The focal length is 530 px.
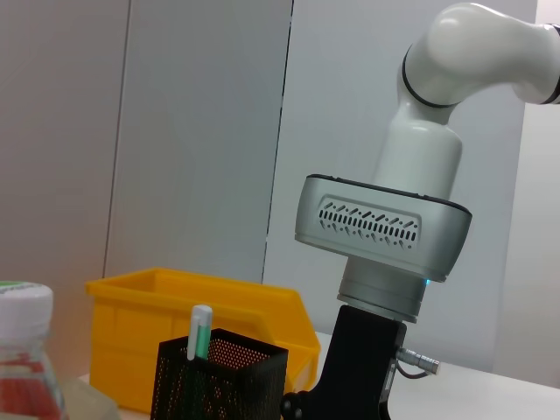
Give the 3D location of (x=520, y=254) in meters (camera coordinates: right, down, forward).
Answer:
(1.010, 0.173, 2.213)

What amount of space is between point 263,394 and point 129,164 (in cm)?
35.4

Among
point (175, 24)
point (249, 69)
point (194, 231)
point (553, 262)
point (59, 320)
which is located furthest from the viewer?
point (553, 262)

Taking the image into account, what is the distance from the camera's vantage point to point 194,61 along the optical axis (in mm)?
733

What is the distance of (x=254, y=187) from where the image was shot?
0.924 metres

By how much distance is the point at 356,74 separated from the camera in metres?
0.926

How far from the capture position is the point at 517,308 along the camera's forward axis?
220.8 cm

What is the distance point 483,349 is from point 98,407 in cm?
63.4

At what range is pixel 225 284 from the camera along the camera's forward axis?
632 millimetres

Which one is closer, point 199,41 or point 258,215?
point 199,41

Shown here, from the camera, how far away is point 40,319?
221mm

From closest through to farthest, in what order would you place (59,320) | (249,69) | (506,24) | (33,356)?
1. (33,356)
2. (506,24)
3. (59,320)
4. (249,69)

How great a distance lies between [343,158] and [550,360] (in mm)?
1737

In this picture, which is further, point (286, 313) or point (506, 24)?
point (286, 313)

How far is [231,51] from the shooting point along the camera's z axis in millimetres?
812

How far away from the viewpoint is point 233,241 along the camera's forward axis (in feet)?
2.890

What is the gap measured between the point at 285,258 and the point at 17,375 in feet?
2.490

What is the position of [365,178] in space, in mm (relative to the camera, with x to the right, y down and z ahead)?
(156, -58, 919)

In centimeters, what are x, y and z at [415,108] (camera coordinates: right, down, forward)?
(10.1, -7.4, 38.3)

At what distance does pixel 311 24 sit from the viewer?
3.144ft

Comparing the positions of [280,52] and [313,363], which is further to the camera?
[280,52]

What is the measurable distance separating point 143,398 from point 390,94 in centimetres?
62.6

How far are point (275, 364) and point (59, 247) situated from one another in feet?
0.935
